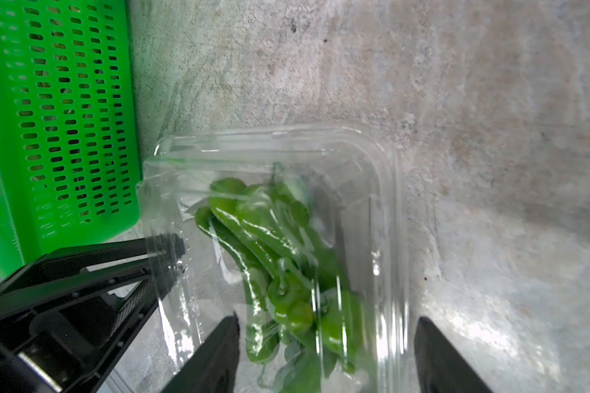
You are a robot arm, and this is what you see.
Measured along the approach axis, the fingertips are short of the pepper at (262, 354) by 28 millimeters.
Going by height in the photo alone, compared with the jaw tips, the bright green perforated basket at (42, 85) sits higher.
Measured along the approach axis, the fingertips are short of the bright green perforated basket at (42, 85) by 133 millimeters.
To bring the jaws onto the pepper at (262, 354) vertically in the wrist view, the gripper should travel 56 millimeters down.
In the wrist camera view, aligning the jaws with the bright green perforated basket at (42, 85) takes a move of 202 millimeters left and 53 millimeters up.
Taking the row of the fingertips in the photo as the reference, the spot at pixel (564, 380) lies below it.
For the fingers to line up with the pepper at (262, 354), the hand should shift 37 millimeters left.
